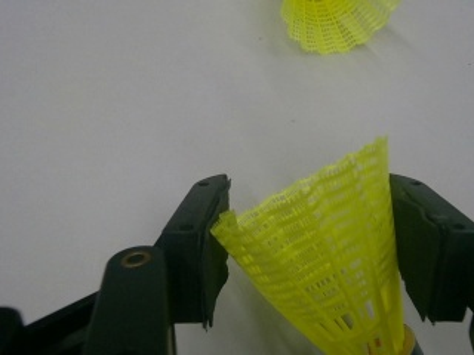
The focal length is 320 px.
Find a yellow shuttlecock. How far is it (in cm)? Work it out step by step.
Location: (332, 25)
Edges: (288, 26), (381, 26)
Size in pixels = 381 − 288 = 93 px
Actual size ≈ 5.3 cm
Depth = focal length × actual size / size in pixels = 320 × 5.3 / 93 = 18.2 cm
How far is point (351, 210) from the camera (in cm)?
7.4
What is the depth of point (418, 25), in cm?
20.0
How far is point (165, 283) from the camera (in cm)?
5.8
